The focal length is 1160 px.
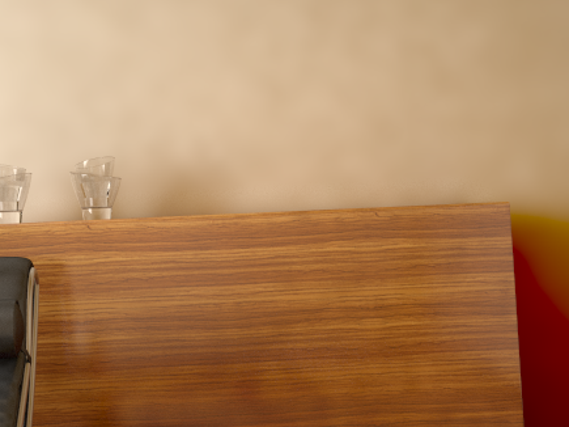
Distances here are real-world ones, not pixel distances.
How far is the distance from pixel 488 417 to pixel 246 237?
87 cm

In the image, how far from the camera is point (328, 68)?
12.6 feet

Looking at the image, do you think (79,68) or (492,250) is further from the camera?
(79,68)

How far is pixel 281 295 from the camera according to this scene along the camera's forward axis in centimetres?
335

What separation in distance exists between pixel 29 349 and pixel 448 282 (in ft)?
4.26

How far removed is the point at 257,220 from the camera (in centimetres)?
335

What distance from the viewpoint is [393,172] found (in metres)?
3.84

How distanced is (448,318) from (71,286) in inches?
43.0

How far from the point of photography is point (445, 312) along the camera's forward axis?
3392 millimetres

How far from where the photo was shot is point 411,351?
11.1 feet

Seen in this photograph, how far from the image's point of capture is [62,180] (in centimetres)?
373

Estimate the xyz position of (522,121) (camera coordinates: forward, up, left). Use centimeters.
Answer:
(389, 31, -79)

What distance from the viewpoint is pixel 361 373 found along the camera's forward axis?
11.0 feet

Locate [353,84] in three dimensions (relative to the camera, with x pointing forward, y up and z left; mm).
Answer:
(3840, 429, -230)

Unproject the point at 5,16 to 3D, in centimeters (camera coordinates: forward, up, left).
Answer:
(373, 65, 91)

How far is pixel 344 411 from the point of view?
3.35m

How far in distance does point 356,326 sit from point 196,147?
844mm

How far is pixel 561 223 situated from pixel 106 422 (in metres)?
1.65

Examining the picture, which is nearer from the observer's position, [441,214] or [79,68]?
[441,214]

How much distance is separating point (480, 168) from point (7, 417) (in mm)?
1991

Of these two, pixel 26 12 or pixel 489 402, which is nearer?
pixel 489 402
